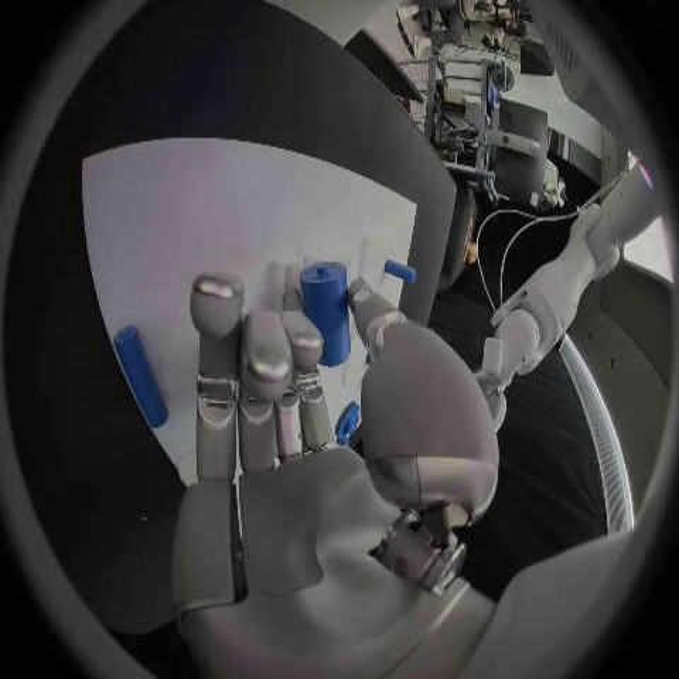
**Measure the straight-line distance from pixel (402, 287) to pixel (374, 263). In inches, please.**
6

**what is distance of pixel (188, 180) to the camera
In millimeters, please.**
69

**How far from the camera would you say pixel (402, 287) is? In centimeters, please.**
34

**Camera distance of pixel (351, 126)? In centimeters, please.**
13

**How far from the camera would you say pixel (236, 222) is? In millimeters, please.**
99

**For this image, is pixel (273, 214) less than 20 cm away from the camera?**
Yes.

